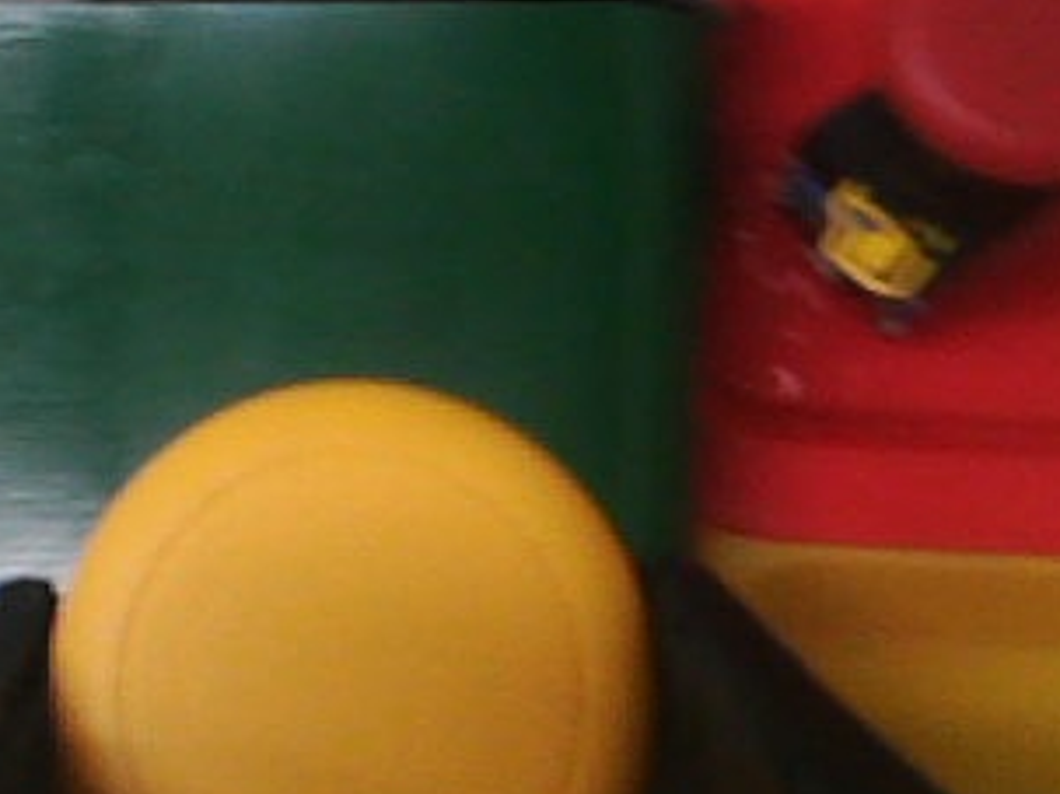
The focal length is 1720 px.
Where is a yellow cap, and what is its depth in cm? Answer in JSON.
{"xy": [348, 652], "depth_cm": 10.0}
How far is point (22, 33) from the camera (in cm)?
22.0
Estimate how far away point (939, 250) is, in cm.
23.2
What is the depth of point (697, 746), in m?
0.097
